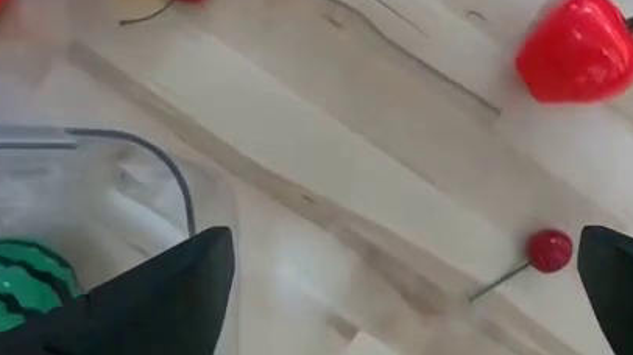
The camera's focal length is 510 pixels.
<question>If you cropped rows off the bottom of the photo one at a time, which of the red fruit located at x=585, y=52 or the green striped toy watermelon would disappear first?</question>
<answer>the green striped toy watermelon</answer>
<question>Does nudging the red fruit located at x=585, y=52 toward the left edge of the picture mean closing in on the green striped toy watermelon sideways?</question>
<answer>yes</answer>
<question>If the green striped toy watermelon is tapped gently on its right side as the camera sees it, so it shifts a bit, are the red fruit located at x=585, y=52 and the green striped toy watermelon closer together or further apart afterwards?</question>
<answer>further apart</answer>
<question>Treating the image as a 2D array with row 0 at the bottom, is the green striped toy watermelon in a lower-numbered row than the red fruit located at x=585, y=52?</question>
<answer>yes</answer>
